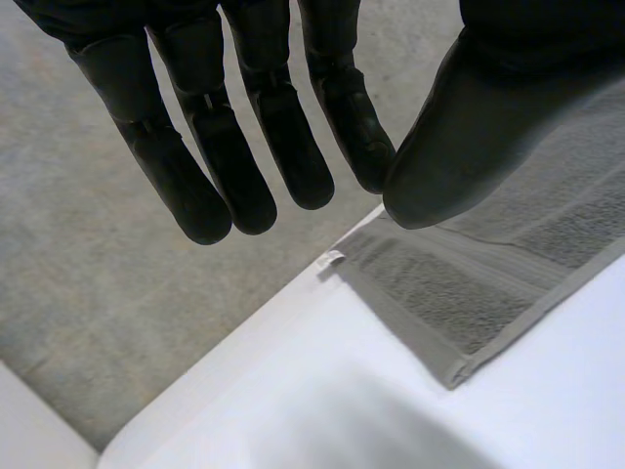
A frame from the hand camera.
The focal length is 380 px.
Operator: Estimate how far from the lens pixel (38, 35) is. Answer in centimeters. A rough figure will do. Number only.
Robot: 49
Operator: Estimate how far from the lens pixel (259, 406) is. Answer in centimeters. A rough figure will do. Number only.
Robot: 33
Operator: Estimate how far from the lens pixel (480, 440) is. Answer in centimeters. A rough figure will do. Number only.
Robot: 18
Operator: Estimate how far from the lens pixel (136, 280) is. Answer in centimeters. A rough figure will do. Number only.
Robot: 53
